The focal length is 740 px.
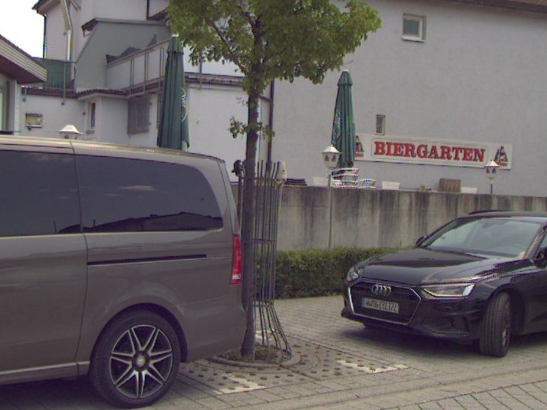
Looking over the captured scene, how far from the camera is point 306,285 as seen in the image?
11724 mm

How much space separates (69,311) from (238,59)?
3264 mm

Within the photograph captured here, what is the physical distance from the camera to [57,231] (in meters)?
4.81

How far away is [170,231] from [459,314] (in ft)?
11.4

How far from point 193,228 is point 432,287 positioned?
3.16 metres

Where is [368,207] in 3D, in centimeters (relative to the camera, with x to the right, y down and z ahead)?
(168, 6, 1381)

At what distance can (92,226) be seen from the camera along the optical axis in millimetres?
4958

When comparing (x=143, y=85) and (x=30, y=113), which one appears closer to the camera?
(x=143, y=85)

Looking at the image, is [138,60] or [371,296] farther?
[138,60]

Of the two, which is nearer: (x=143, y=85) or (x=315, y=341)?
(x=315, y=341)

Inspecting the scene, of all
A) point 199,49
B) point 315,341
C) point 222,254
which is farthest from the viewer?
point 315,341

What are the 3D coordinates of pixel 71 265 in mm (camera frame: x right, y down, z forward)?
(-1395, 399, 4929)

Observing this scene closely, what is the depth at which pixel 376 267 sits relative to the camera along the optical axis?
26.4 feet

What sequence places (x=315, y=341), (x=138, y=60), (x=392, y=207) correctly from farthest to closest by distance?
1. (x=138, y=60)
2. (x=392, y=207)
3. (x=315, y=341)

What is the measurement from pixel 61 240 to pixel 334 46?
11.0 feet

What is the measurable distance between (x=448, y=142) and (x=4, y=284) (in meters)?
20.4

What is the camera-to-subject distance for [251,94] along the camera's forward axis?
6.95m

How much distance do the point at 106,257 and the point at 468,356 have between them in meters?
4.07

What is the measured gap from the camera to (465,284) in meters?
7.61

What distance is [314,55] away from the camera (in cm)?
678

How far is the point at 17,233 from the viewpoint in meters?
4.74

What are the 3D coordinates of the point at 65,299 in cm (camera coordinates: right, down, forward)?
(-144, 63, 493)

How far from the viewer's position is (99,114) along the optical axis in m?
23.0
